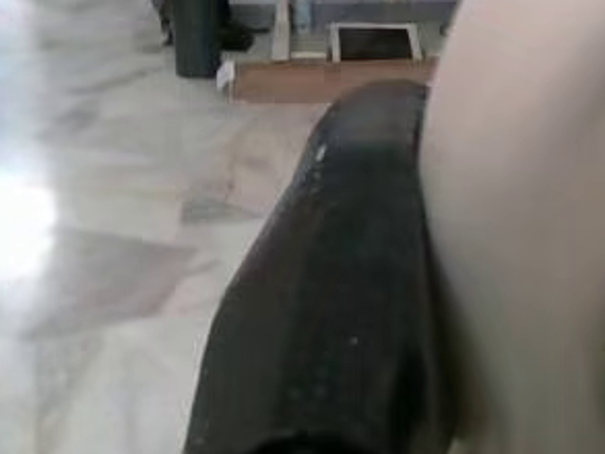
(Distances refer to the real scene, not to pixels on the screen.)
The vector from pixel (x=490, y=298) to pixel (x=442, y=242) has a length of 0.6 centimeters.
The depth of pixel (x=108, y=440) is 114.4 centimeters.
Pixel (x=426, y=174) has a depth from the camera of 6.6 centimeters.
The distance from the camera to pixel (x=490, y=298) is 6.6 centimeters.
